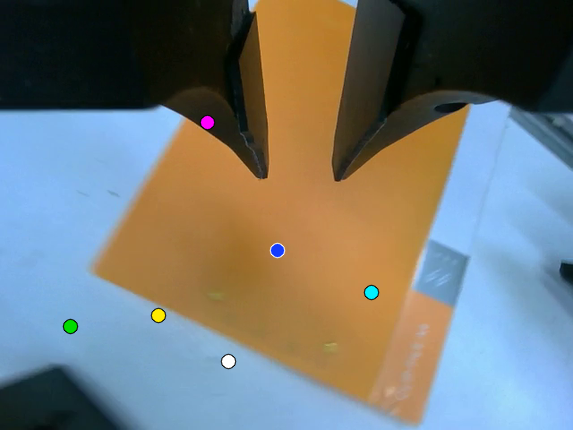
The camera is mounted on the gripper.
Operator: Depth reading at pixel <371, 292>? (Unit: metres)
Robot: 0.270 metres
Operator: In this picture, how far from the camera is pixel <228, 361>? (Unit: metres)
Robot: 0.243 metres
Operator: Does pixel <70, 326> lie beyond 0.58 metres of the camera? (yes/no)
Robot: no
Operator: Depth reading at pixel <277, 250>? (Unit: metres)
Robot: 0.267 metres
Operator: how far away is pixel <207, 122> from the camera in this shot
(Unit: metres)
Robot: 0.088 metres
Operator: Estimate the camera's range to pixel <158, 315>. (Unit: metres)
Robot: 0.244 metres
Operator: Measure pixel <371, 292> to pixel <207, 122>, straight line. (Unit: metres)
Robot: 0.218 metres
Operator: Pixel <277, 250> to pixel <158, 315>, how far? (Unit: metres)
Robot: 0.096 metres
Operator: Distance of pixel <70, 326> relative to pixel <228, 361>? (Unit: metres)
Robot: 0.109 metres
